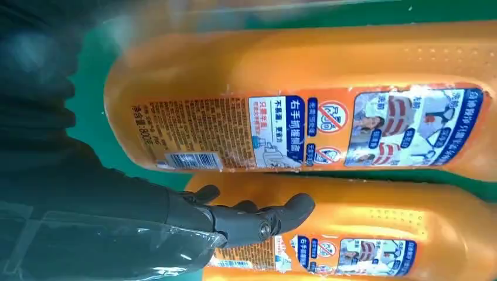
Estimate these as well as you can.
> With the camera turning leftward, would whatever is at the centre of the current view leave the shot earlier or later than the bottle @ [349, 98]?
Later
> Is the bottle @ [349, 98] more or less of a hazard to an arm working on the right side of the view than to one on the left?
More
